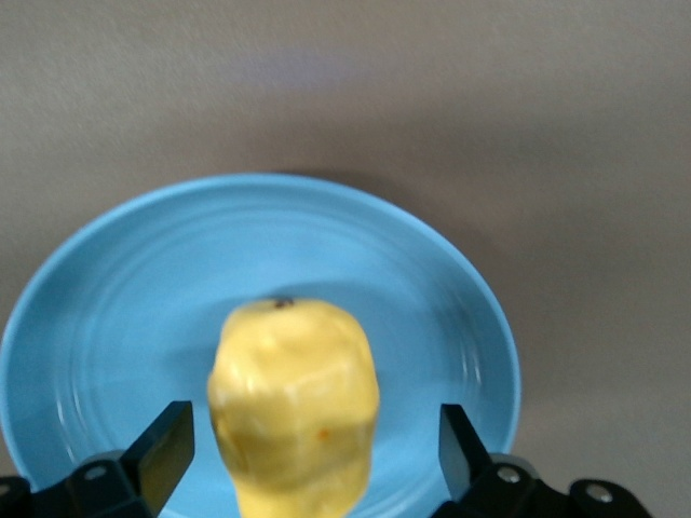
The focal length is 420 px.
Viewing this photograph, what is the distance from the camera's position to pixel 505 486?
10.0 cm

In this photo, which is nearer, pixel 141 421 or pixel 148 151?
pixel 148 151

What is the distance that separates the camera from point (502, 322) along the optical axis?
16.1 cm

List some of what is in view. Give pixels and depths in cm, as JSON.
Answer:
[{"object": "potato", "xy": [293, 406], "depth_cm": 13.0}, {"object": "plate", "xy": [130, 292], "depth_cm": 16.2}]

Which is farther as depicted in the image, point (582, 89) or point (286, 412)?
point (582, 89)

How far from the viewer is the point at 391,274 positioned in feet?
0.551

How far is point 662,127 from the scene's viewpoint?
16.5 centimetres

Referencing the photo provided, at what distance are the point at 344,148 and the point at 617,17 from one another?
110 mm

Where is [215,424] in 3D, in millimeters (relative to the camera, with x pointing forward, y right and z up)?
(138, -44, -55)

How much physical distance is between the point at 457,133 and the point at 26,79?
15.5 centimetres

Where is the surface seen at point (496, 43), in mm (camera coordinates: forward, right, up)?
(151, 54, 79)

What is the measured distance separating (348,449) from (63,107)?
0.156 meters

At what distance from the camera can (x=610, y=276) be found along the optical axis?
18.3cm

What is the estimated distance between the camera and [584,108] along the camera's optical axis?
16.0 cm

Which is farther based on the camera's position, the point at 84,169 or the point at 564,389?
the point at 564,389

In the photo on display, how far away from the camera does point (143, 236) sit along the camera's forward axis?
0.153 metres

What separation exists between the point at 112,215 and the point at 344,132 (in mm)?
87

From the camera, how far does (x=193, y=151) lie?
0.155 m
